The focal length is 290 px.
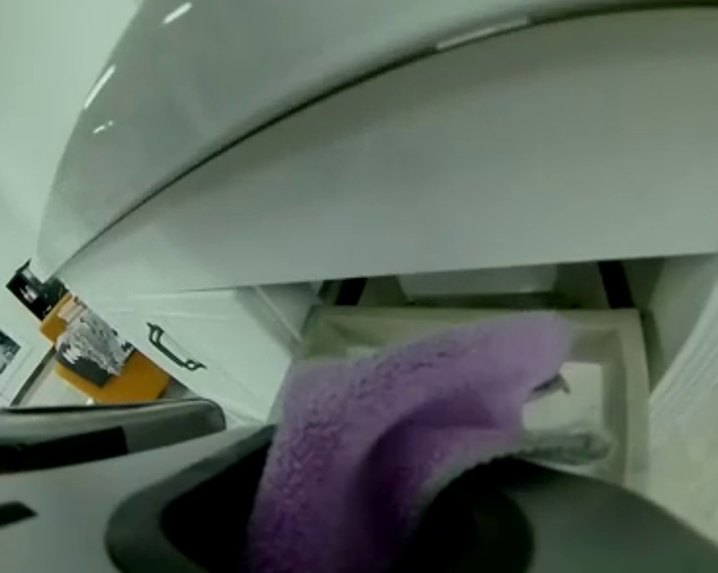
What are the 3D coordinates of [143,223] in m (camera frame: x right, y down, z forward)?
(-0.165, -0.048, 0.191)

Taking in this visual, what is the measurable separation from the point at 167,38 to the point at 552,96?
0.363 ft

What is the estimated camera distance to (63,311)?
145.4 cm

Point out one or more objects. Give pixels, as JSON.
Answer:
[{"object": "open drawer", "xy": [617, 360]}, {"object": "purple cloth", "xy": [362, 458]}]

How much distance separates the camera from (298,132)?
106 millimetres

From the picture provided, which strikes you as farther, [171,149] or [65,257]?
[65,257]

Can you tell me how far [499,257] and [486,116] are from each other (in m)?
0.061

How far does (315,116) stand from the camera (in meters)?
0.099

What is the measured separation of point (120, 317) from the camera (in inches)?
18.66

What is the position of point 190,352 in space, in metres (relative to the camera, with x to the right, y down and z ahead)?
(-0.273, 0.111, 0.433)

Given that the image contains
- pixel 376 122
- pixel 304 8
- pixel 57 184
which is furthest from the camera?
pixel 57 184

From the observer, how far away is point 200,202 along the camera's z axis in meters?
0.154

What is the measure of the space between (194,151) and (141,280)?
0.277m

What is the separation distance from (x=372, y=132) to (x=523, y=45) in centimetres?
5.5

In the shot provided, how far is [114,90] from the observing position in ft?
0.230

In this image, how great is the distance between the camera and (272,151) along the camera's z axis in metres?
0.115

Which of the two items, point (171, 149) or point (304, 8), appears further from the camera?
point (171, 149)

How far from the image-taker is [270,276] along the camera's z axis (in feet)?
0.624
